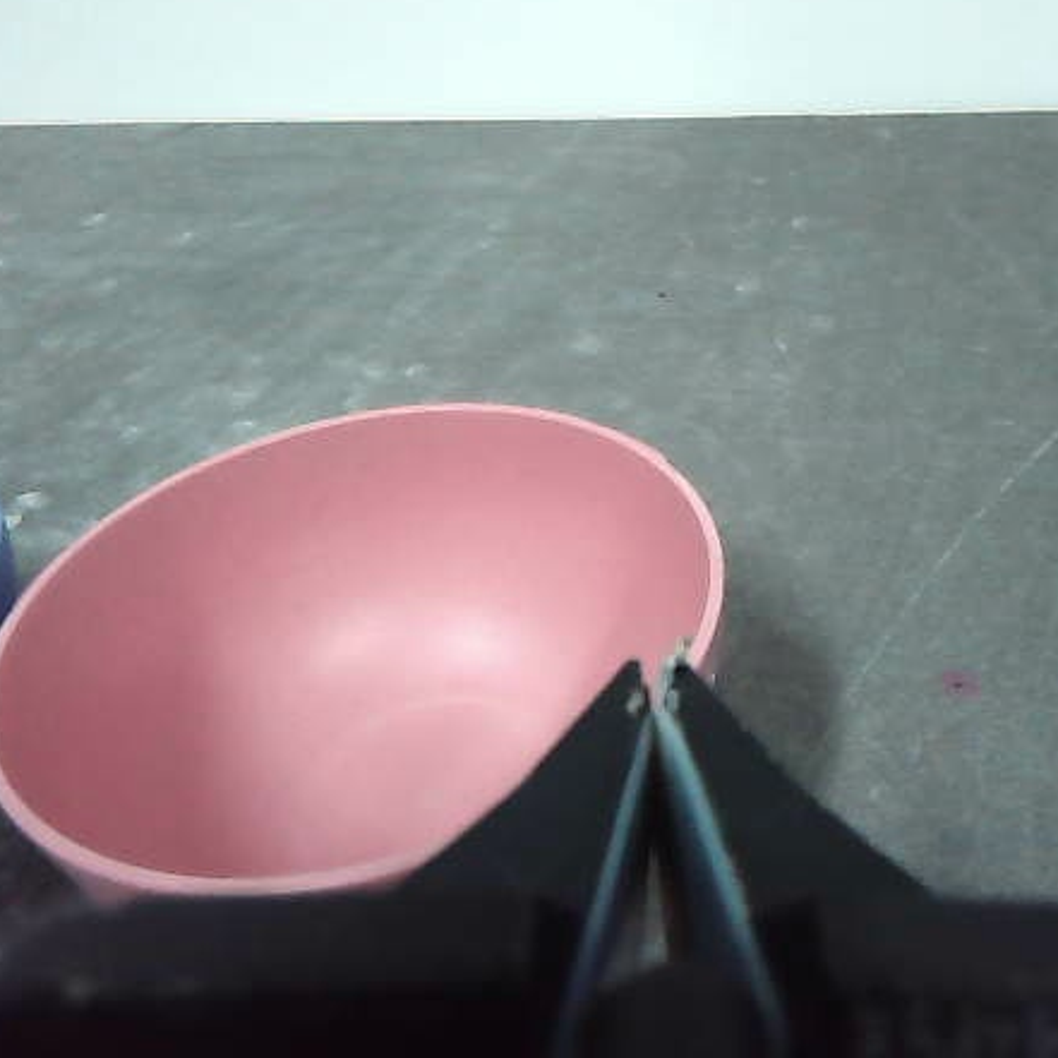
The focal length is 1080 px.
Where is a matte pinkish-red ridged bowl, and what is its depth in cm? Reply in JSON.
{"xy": [337, 639], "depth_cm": 29.2}
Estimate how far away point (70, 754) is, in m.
0.224
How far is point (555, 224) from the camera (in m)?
0.597
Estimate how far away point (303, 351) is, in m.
0.485
